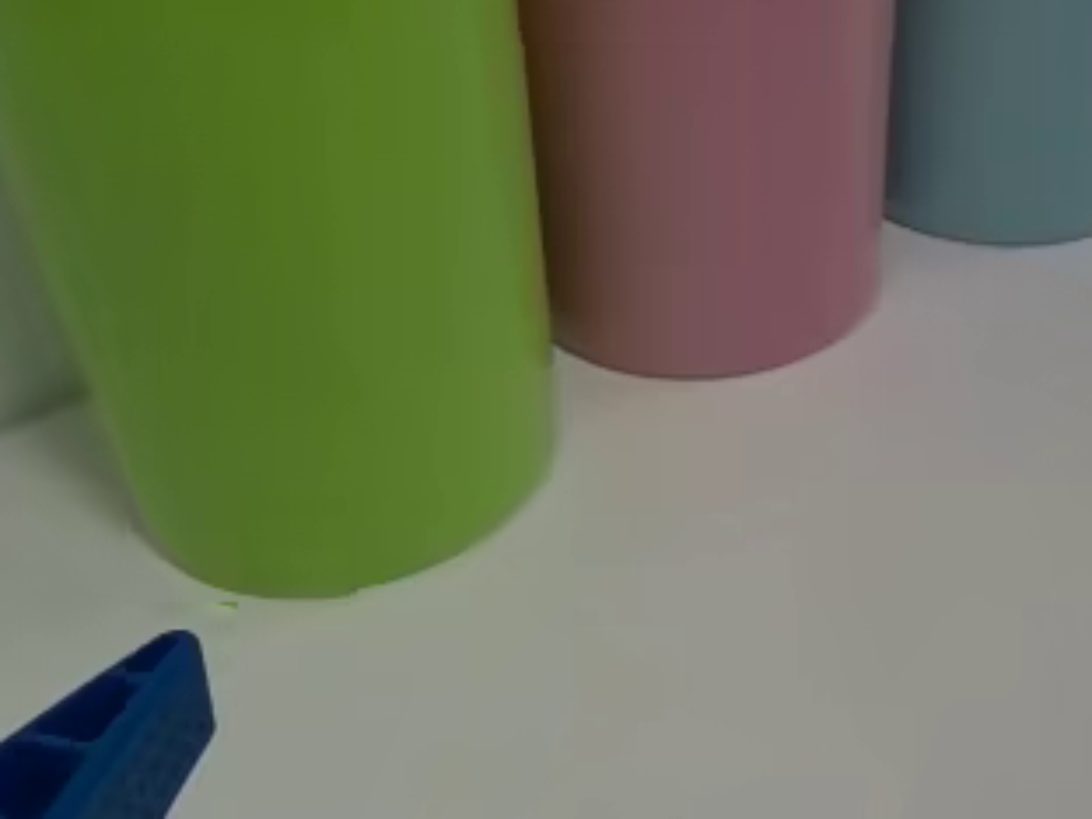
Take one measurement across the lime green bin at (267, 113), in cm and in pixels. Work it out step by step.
Physical size: about 14.0 cm
Edge pixels: (24, 201), (530, 161)
Size in the image = sqrt((530 - 24)^2 + (201 - 161)^2) = 508 px
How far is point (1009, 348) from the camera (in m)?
0.532
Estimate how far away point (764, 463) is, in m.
0.482
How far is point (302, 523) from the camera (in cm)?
41.7
